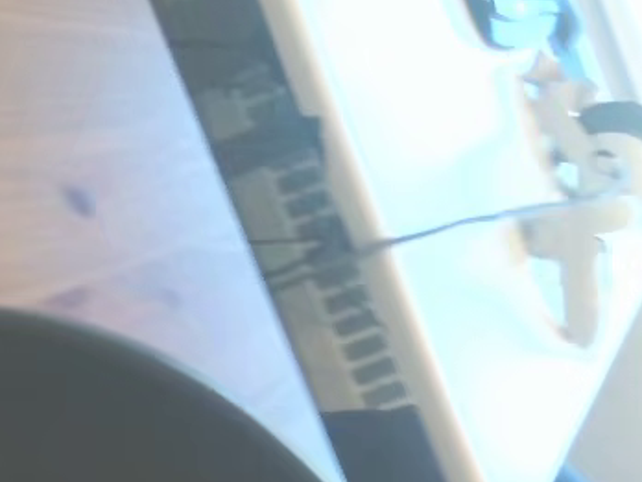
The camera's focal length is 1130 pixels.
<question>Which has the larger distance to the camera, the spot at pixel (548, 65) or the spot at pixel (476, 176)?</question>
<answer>the spot at pixel (548, 65)</answer>
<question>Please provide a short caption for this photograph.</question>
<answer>Tilted view of a cable crossing a desk edge</answer>
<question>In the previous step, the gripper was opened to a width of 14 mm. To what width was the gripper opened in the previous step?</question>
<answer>14 mm</answer>
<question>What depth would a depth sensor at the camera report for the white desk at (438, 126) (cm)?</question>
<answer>85.8 cm</answer>
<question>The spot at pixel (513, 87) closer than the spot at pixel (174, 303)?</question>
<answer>no</answer>
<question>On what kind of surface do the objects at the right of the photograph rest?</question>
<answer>They rest on a bright white tabletop.</answer>
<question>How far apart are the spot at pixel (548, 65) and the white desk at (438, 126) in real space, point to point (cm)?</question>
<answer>43.3 cm</answer>
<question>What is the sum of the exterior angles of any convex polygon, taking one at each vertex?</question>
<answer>The exterior angles of any convex polygon sum to 360 degrees.</answer>
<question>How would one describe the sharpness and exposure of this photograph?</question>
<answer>The photograph is blurry, and its right side is strongly overexposed.</answer>
